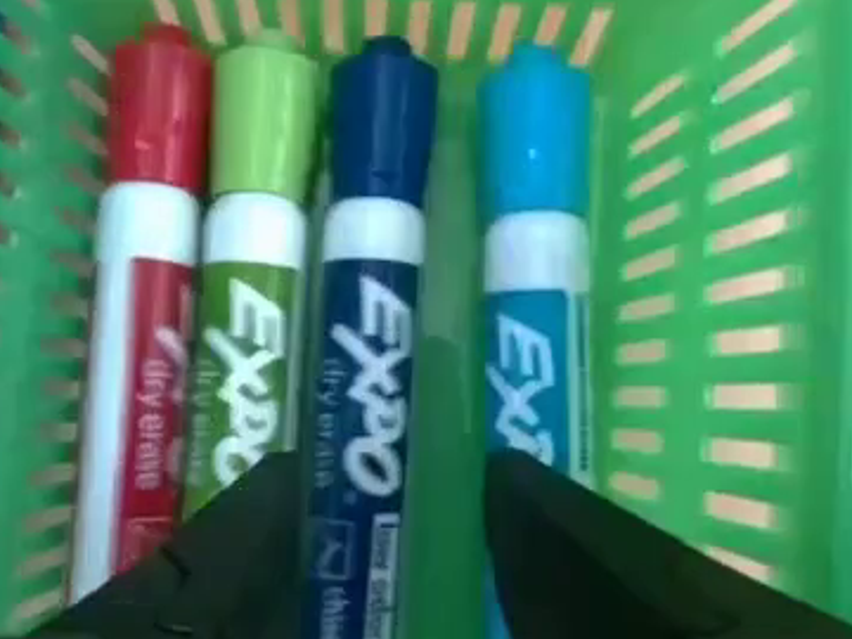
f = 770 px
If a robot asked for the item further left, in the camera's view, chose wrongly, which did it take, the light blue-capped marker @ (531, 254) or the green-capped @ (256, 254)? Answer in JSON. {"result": "the light blue-capped marker"}
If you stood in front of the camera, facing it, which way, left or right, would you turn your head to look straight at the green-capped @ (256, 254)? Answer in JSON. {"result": "right"}
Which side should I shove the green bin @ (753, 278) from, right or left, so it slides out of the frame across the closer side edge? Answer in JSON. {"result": "left"}
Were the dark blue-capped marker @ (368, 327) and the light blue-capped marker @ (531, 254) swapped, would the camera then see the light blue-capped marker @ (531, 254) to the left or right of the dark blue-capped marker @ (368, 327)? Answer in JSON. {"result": "left"}
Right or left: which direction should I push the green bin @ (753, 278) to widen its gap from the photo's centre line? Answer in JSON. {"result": "right"}
